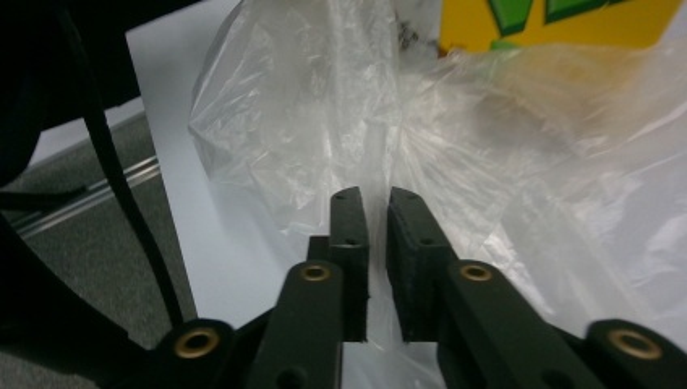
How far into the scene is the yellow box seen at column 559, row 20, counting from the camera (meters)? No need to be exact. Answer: 0.10 meters
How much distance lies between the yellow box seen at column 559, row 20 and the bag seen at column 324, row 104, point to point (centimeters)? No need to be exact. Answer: 8 centimeters
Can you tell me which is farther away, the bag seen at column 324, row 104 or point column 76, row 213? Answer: point column 76, row 213
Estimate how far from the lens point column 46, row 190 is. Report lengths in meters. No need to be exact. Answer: 1.12 meters
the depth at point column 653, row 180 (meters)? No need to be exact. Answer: 0.09 meters
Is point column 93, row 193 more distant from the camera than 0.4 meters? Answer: yes
